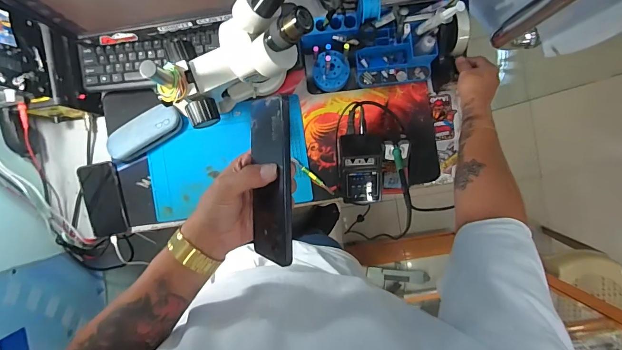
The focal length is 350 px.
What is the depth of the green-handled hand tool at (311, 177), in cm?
74.6
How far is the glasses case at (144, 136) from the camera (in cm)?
74.0
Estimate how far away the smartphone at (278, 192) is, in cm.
35.1
